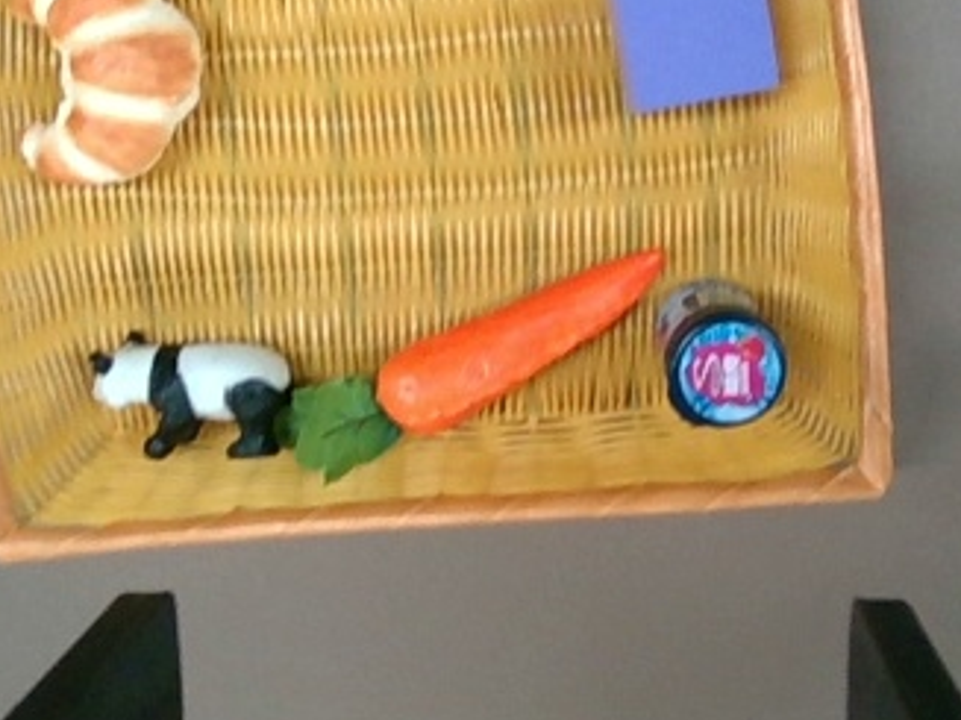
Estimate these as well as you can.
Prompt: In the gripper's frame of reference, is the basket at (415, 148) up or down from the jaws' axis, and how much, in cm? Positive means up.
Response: 7.0

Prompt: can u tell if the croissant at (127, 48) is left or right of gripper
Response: left

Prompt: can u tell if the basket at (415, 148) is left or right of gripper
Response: left

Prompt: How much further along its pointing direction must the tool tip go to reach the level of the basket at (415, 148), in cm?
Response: 37.0

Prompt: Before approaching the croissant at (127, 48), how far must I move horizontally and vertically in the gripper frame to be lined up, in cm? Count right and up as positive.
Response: (-18.1, 11.3)

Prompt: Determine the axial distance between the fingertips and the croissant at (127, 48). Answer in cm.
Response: 31.9

